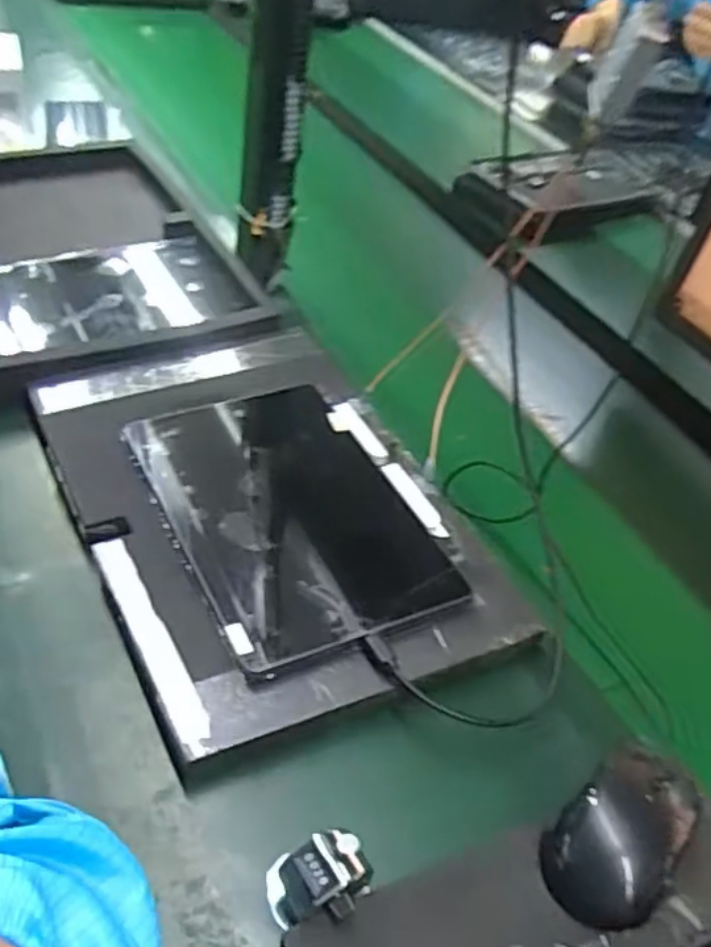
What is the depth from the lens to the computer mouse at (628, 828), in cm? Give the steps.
Opposite edges: (678, 771), (567, 915)
Actual size across the view: about 9.9 cm
Size in pixels = sqrt((678 - 567)^2 + (915 - 771)^2) = 182 px
Focal length: about 800 px
Distance = focal length * actual size / size in pixels = 800 * 9.9 / 182 = 43.5 cm
